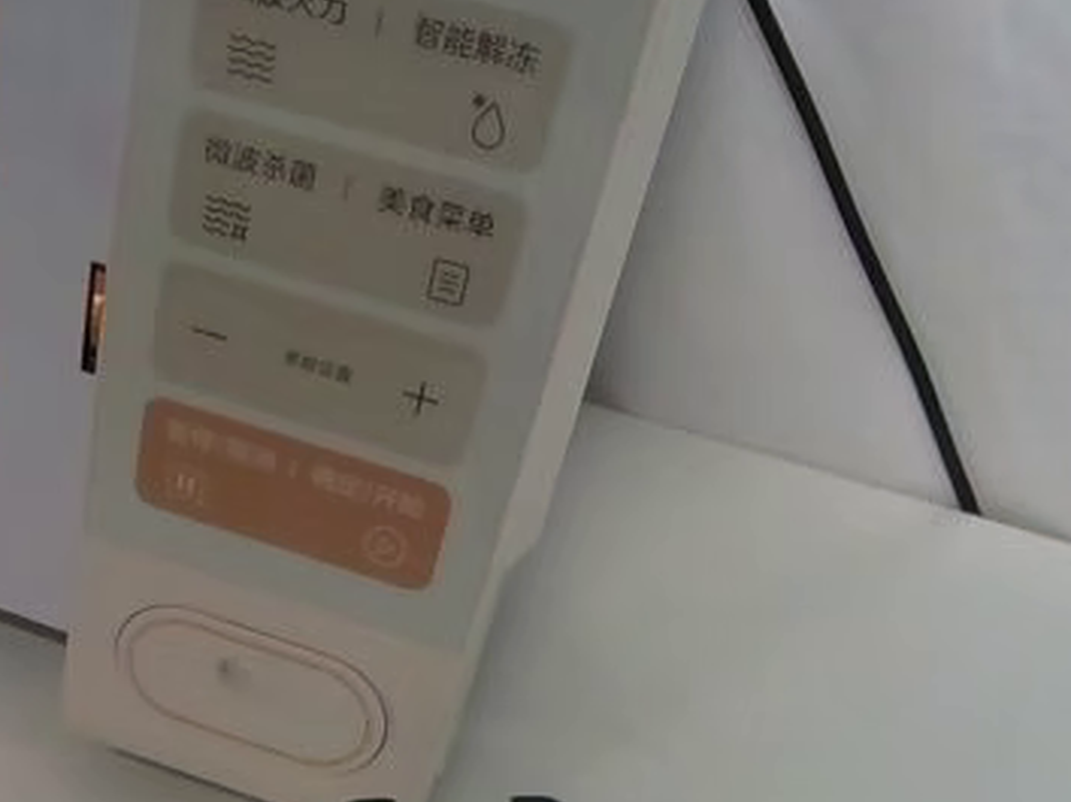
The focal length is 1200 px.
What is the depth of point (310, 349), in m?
0.206
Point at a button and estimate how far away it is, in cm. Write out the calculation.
Pixel: (225, 679)
Opposite edges: (118, 644), (382, 732)
Apparent size = √((382 - 118)² + (732 - 644)²) = 278 px
Physical size ≈ 5.7 cm
Distance = focal length × physical size / apparent size = 1200 × 5.7 / 278 = 24.6 cm
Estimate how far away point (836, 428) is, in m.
0.499
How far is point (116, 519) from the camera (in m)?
0.231
